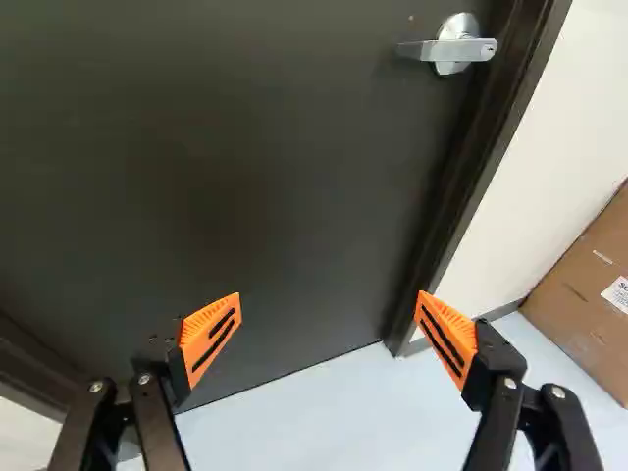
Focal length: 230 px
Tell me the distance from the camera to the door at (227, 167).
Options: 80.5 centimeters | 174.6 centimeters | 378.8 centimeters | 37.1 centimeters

37.1 centimeters

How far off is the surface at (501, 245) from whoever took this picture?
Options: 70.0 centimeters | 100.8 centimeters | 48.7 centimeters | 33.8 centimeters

70.0 centimeters

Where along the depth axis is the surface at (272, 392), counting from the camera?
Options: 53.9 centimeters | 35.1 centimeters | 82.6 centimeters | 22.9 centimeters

82.6 centimeters

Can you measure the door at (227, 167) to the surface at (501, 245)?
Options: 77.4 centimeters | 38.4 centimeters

77.4 centimeters

